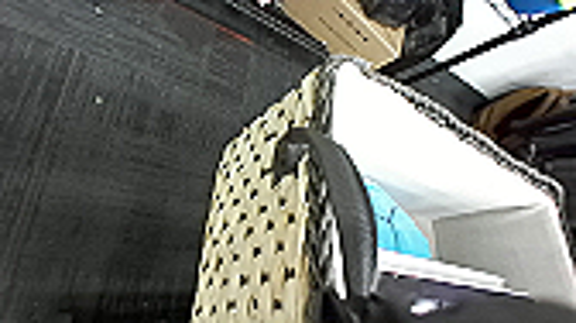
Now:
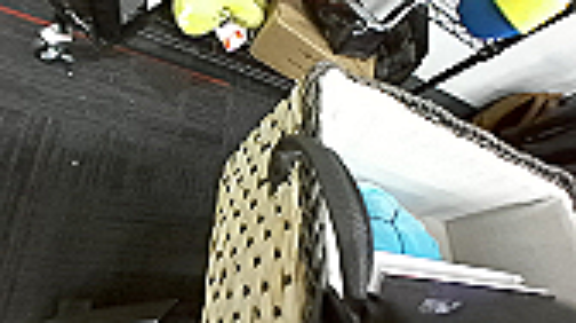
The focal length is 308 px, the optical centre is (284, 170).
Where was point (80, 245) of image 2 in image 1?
[101, 181]
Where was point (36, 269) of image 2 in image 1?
[58, 199]
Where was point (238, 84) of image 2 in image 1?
[262, 43]
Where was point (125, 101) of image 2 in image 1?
[150, 45]
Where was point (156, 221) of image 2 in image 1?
[174, 168]
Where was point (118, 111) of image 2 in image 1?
[143, 54]
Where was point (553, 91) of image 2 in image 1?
[567, 87]
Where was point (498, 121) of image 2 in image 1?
[509, 113]
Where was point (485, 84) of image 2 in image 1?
[499, 74]
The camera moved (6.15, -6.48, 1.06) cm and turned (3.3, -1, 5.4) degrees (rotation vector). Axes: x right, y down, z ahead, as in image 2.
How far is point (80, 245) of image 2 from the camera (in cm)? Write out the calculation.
Same point in image 1: (101, 181)
Lens distortion: small
Corrected for the turn = (101, 181) rotated by (-3.3, 1, -5.4) degrees = (110, 215)
Parallax in x = 110 - 80 = 30 px
Pixels from centre = 110 - 284 = -174 px
Depth = (focal length * move right - pixels from centre * move ahead) / parallax = (308 * 6.15 - (-174) * 1.06) / 30 = (1894.2 - (-184.44)) / 30 = 2078.64 / 30 = 69.3 cm
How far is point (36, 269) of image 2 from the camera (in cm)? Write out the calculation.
Same point in image 1: (58, 199)
Lens distortion: small
Corrected for the turn = (58, 199) rotated by (-3.3, 1, -5.4) degrees = (69, 237)
Parallax in x = 69 - 36 = 33 px
Pixels from centre = 69 - 284 = -215 px
Depth = (focal length * move right - pixels from centre * move ahead) / parallax = (308 * 6.15 - (-215) * 1.06) / 33 = (1894.2 - (-227.9)) / 33 = 2122.1 / 33 = 64.3 cm
